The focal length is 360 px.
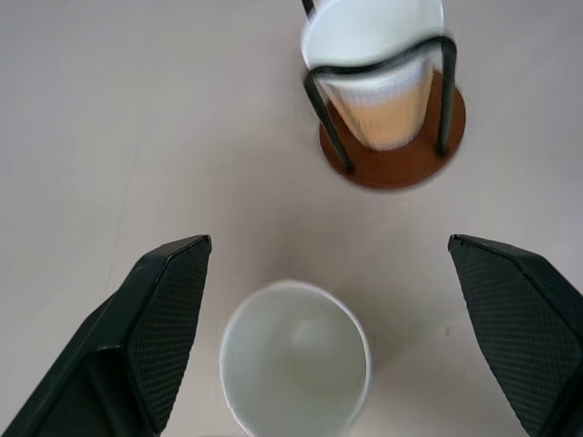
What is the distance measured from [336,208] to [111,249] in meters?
0.212

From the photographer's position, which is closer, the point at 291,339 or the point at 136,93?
the point at 291,339

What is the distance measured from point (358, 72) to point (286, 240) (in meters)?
0.144

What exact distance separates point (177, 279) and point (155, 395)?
23mm

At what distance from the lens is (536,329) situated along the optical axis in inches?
2.64

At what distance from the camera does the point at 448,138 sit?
0.743ft

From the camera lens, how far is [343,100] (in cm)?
19.5

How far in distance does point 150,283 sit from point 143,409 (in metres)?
0.022

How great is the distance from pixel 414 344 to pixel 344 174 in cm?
12.5

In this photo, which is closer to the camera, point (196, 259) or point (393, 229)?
point (196, 259)

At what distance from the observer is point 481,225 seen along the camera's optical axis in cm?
23.1

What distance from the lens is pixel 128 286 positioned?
0.068 metres

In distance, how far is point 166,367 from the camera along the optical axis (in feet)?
0.232

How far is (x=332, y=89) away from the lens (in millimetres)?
187

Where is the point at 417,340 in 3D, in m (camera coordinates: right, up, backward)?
(0.078, -0.075, -0.220)

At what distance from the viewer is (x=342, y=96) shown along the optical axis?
19.1cm

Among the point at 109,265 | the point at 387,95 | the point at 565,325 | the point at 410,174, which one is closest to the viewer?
the point at 565,325

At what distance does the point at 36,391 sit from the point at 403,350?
0.208 meters

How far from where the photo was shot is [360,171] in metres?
0.259

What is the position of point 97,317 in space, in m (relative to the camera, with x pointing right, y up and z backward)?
(-0.034, -0.017, -0.062)

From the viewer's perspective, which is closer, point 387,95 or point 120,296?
point 120,296

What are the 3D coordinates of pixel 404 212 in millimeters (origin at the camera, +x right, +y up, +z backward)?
(78, 5, -250)

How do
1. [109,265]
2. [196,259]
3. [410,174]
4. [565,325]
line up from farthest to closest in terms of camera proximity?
1. [109,265]
2. [410,174]
3. [196,259]
4. [565,325]
